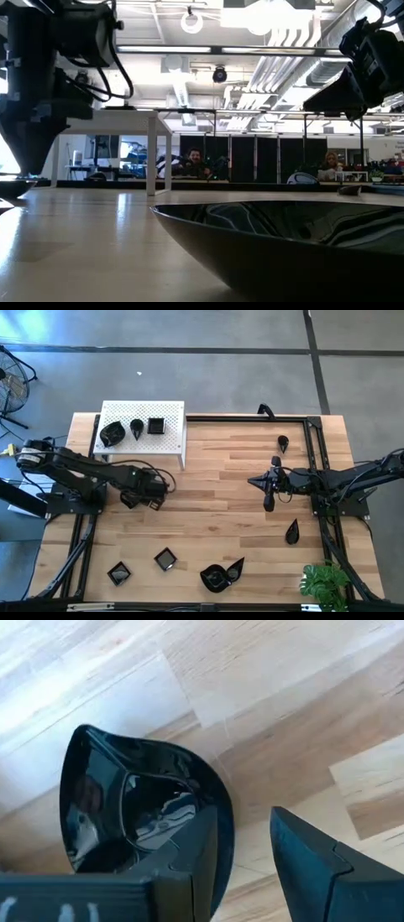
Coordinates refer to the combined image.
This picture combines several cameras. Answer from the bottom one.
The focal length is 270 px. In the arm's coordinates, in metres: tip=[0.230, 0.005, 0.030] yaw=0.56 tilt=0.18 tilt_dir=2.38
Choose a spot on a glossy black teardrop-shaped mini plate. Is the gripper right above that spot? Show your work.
Glossy black teardrop-shaped mini plate: pixel (132, 799)
Spot straight below the gripper: (245, 798)
Gap right in the picture: about -0.053 m
Gap up in the picture: about 0.005 m
Picture right, in the arm's axes = (cos(yaw), sin(yaw)) = (cos(0.56), sin(0.56)) = (0.847, 0.531)
Picture up, in the arm's axes = (-sin(yaw), cos(yaw)) = (-0.531, 0.847)
Move = gap right * picture right + gap up * picture up = -0.053 * (0.847, 0.531) + 0.005 * (-0.531, 0.847) = (-0.048, -0.024) m
Goal = tip + move = (0.230, 0.005) + (-0.048, -0.024) = (0.182, -0.019) m
Distance to move = sqrt((-0.048)^2 + (-0.024)^2) = 0.054 m
Lined up (within 0.02 m)? 0.054 >= 0.02, so no
